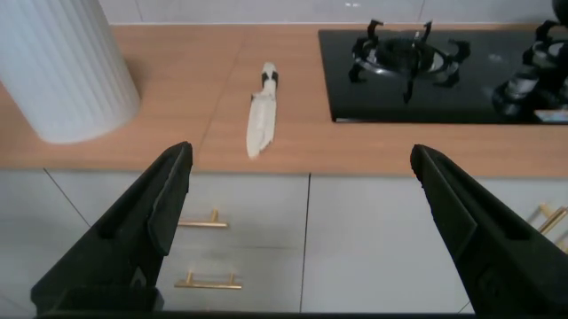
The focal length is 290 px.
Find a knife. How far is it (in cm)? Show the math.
Pixel: (262, 124)
Edge pixels: (250, 109), (275, 112)
Size in pixels = √((275 - 250)² + (112 - 109)²) = 25 px
Physical size ≈ 4.0 cm
Depth = focal length · physical size / size in pixels = 290 · 4.0 / 25 = 46.4 cm
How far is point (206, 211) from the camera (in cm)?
49.5
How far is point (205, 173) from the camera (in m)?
0.419
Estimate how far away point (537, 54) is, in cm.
60.0
